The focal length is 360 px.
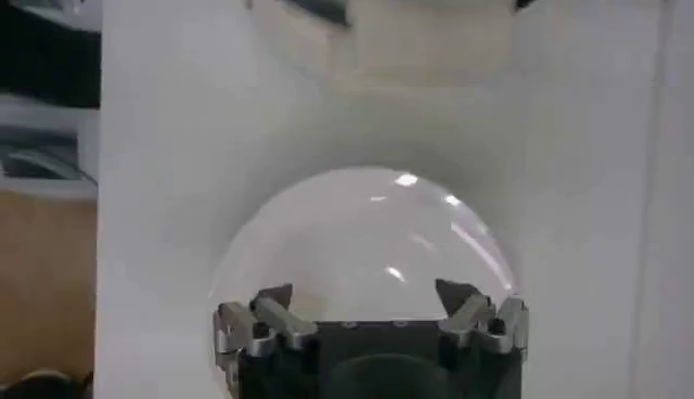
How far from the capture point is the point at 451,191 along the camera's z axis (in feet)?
1.243

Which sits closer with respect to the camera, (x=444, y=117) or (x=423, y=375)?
(x=423, y=375)

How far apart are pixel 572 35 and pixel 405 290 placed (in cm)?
33.2

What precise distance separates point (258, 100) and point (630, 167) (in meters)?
0.416

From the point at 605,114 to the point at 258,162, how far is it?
383 mm

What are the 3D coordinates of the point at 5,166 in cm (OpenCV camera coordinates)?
(-78.1, -8.7, 79.5)

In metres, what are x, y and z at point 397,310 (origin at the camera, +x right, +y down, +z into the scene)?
(0.051, 0.112, 0.374)

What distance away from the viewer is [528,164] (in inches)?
15.12

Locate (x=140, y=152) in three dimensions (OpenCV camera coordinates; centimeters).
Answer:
(-21.2, -5.3, 35.5)

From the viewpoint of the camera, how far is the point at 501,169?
0.382 metres

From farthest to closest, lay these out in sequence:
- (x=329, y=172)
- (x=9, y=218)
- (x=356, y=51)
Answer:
(x=9, y=218) → (x=329, y=172) → (x=356, y=51)

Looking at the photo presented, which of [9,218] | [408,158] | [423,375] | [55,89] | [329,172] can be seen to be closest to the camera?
[423,375]

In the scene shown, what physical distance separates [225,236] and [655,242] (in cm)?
47.8

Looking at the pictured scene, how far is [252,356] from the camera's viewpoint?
12.0 centimetres

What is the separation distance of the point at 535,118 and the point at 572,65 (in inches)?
2.85

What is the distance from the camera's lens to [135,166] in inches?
13.98

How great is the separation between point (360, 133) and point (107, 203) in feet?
0.875

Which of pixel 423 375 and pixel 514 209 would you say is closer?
pixel 423 375

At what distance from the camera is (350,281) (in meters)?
0.369

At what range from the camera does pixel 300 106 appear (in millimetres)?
365

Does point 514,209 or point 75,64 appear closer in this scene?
point 514,209

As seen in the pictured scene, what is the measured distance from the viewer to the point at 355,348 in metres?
0.122

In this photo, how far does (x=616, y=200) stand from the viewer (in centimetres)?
39.3
